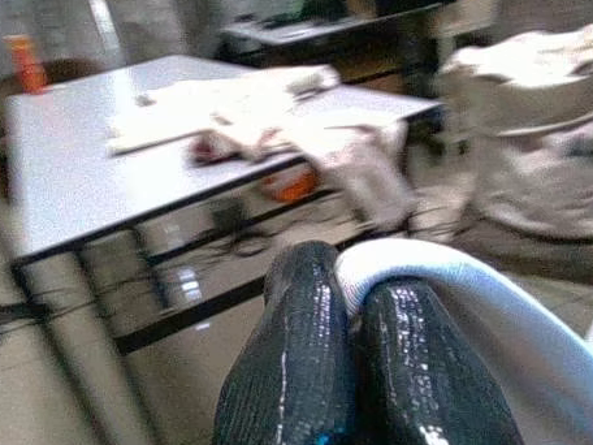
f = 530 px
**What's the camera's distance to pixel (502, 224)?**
Roughly 108.8 centimeters from the viewpoint.

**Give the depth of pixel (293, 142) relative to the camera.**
Maybe 84.9 centimeters.

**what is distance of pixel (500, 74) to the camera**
Somewhere near 94.4 centimeters.

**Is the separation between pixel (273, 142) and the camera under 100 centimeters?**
yes

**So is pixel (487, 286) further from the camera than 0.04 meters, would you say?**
yes

